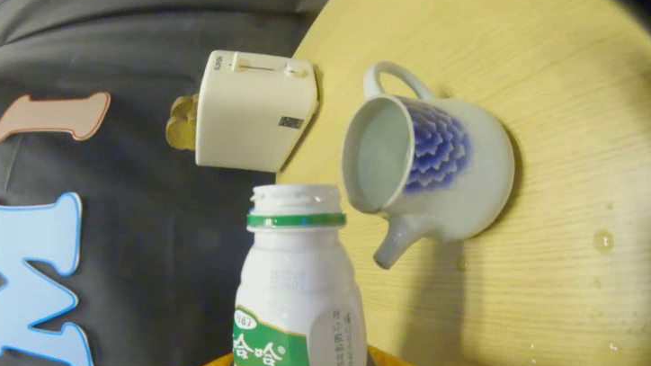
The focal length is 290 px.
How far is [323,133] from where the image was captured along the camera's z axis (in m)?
0.402

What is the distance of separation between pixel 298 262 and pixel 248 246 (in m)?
0.439

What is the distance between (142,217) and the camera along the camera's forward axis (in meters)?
0.426

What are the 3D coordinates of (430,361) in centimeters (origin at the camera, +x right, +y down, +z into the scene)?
(8.2, 14.1, 15.9)

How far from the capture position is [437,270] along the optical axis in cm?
18.2

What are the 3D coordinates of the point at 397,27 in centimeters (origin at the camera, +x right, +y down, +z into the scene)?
(7.9, -18.7, 25.3)

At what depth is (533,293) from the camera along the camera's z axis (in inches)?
4.38

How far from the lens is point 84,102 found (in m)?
0.435

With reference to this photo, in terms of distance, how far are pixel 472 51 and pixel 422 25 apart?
0.076 meters

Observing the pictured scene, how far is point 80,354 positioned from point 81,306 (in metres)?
0.108

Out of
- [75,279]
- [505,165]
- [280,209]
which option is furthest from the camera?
[75,279]

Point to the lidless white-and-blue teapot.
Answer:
(427, 162)

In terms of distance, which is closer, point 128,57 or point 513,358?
point 513,358

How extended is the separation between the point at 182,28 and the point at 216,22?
89 mm

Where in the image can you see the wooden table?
[580,80]

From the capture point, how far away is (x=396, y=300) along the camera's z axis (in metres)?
0.214

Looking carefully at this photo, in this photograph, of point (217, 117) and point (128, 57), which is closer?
point (217, 117)

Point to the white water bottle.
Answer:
(299,333)

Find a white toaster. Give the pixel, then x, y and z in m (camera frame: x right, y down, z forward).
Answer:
(254,111), at (-0.090, -0.111, 0.364)

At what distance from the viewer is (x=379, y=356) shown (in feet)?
0.349

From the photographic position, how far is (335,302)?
0.086 metres
